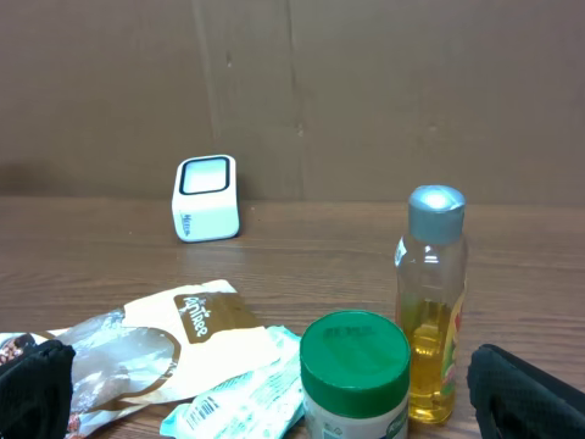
**Question:** What's the sideways correction so the jaws line up with the jar? A rough figure will do.
**Answer:** 0.04 meters right.

**Question:** What's the sideways correction so the jaws line up with the snack bag at (163, 348)? A rough figure will do.
**Answer:** 0.10 meters left.

**Question:** What's the sideways correction so the jaws line up with the bottle at (432, 255)? A rough figure will do.
**Answer:** 0.09 meters right.

**Question:** depth from camera for the bottle at (432, 255)
A rough figure will do.
**Answer:** Somewhere near 0.23 meters.

**Question:** What's the remaining forward stroke to the snack bag at (163, 348)? A rough figure will do.
**Answer:** The snack bag at (163, 348) is 0.18 meters ahead.

